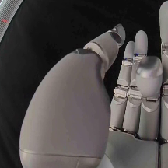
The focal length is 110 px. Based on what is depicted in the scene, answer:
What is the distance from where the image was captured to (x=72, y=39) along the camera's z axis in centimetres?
67.0

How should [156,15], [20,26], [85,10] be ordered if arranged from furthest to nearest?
1. [20,26]
2. [85,10]
3. [156,15]

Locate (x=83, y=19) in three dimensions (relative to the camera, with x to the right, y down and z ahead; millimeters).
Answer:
(-11, -356, 670)

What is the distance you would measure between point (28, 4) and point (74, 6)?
70.4cm

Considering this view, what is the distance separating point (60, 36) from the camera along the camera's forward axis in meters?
0.713

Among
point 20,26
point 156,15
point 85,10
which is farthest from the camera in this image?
point 20,26

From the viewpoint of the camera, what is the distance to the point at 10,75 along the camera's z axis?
85.5 cm

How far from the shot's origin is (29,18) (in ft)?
3.058

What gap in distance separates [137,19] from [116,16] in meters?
0.130

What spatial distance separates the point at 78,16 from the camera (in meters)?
0.690

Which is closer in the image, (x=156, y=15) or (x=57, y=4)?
(x=156, y=15)

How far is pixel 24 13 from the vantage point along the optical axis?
1004 mm

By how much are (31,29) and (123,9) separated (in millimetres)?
796

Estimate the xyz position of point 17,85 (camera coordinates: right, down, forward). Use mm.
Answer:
(-548, 20, 788)

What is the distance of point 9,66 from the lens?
0.889m

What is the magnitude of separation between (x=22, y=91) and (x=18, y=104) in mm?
90

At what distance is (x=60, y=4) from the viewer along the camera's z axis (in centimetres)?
79.4

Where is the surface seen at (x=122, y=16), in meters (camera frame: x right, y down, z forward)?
(0.234, -0.337, 0.570)

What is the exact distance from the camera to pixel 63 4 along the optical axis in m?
0.777

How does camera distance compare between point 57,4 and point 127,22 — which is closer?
point 127,22

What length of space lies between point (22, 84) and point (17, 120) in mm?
223

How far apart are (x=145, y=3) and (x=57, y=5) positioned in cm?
69.9

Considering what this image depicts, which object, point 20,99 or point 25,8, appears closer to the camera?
point 20,99
